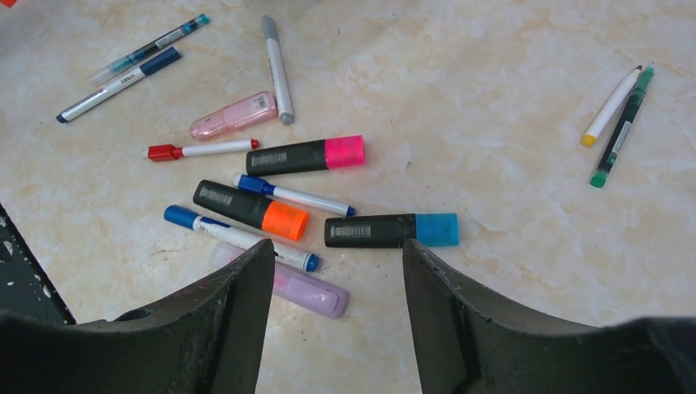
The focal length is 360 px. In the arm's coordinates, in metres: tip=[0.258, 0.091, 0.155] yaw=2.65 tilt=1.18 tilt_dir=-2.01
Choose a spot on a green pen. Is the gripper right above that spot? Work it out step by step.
Green pen: at (636, 96)
Spot straight below the gripper: (362, 279)
Gap right in the picture ≈ 0.228 m
Gap up in the picture ≈ 0.144 m
Picture right, in the arm's axes = (cos(yaw), sin(yaw)) = (cos(2.65), sin(2.65)) = (-0.882, 0.472)
Picture up, in the arm's axes = (-sin(yaw), cos(yaw)) = (-0.472, -0.882)
Move = gap right × picture right + gap up × picture up = 0.228 × (-0.882, 0.472) + 0.144 × (-0.472, -0.882) = (-0.269, -0.019) m
Target = tip + move = (0.258, 0.091) + (-0.269, -0.019) = (-0.011, 0.072) m
Distance to move = √((-0.269)² + (-0.019)²) = 0.270 m
Lined up (within 0.02 m)? 0.270 ≥ 0.02, so no
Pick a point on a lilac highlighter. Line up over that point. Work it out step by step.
Lilac highlighter: at (315, 295)
Spot straight below the gripper: (362, 279)
Gap right in the picture ≈ -0.035 m
Gap up in the picture ≈ -0.012 m
Picture right, in the arm's axes = (cos(yaw), sin(yaw)) = (cos(2.65), sin(2.65)) = (-0.882, 0.472)
Picture up, in the arm's axes = (-sin(yaw), cos(yaw)) = (-0.472, -0.882)
Move = gap right × picture right + gap up × picture up = -0.035 × (-0.882, 0.472) + (-0.012) × (-0.472, -0.882) = (0.037, -0.006) m
Target = tip + move = (0.258, 0.091) + (0.037, -0.006) = (0.295, 0.085) m
Distance to move = √(0.037² + (-0.006)²) = 0.037 m
Lined up before the move (within 0.02 m)? 0.037 ≥ 0.02, so no
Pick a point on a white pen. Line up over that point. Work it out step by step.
White pen: at (170, 55)
Spot straight below the gripper: (362, 279)
Gap right in the picture ≈ -0.196 m
Gap up in the picture ≈ 0.225 m
Picture right, in the arm's axes = (cos(yaw), sin(yaw)) = (cos(2.65), sin(2.65)) = (-0.882, 0.472)
Picture up, in the arm's axes = (-sin(yaw), cos(yaw)) = (-0.472, -0.882)
Move = gap right × picture right + gap up × picture up = -0.196 × (-0.882, 0.472) + 0.225 × (-0.472, -0.882) = (0.067, -0.291) m
Target = tip + move = (0.258, 0.091) + (0.067, -0.291) = (0.325, -0.200) m
Distance to move = √(0.067² + (-0.291)²) = 0.299 m
Lined up before the move (within 0.02 m)? 0.299 ≥ 0.02, so no
